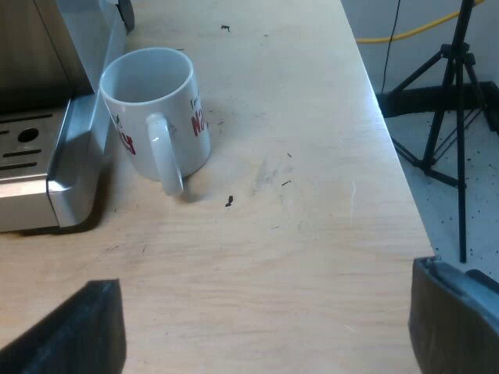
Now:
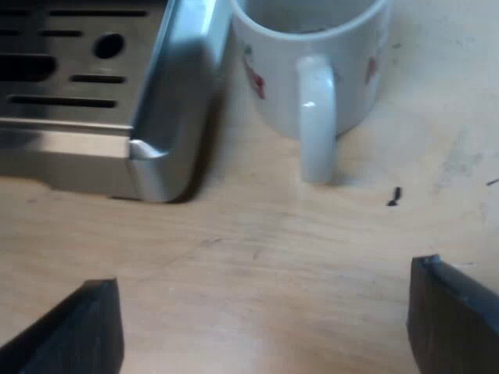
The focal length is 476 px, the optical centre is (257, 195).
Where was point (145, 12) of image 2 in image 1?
[51, 115]
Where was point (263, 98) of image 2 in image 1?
[134, 153]
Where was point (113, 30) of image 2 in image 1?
[30, 126]
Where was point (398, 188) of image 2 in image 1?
[231, 196]
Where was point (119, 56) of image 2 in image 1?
[35, 139]
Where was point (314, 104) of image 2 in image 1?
[158, 138]
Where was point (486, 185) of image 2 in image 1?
[281, 185]
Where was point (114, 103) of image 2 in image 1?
[34, 163]
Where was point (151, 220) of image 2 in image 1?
[66, 245]
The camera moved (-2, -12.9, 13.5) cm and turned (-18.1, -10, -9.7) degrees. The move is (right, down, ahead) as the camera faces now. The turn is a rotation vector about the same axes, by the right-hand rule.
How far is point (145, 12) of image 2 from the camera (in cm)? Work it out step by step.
Match in image 1: (51, 115)
Lens distortion: small
With the camera's turn undone = (51, 115) rotated by (18.1, 10, 9.7) degrees = (156, -74)
Shift in y = -74 − 12 = -86 px
Pixels from centre = -74 − 195 = -269 px
Depth = (focal length × move down − pixels from centre × move ahead) / shift = (476 × (-12.9) − (-269) × 13.5) / (-86) = (-6140.4 − (-3631.5)) / (-86) = -2508.9 / (-86) = 29.2 cm
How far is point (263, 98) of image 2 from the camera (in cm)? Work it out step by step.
Match in image 1: (134, 153)
Lens distortion: small
With the camera's turn undone = (134, 153) rotated by (18.1, 10, 9.7) degrees = (236, -19)
Shift in y = -19 − 98 = -117 px
Pixels from centre = -19 − 195 = -214 px
Depth = (focal length × move down − pixels from centre × move ahead) / shift = (476 × (-12.9) − (-214) × 13.5) / (-117) = (-6140.4 − (-2889)) / (-117) = -3251.4 / (-117) = 27.8 cm
